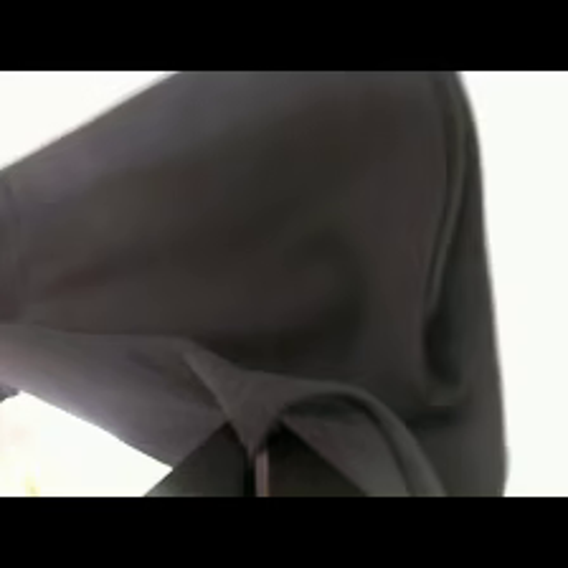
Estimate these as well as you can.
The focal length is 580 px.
How much distance separates the camera from the surface at [480, 138]? Report lengths in cm. Return JSON. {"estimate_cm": 19.8}
does the camera sit more than 38 centimetres from the surface at [533, 406]
Return JSON. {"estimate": false}
How far back from the lens is the surface at [566, 249]? Report lengths in cm. Return JSON. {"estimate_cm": 18.9}
Give the depth of the surface at [556, 384] relative to the camera. Report lengths in cm. Return JSON. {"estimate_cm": 20.1}
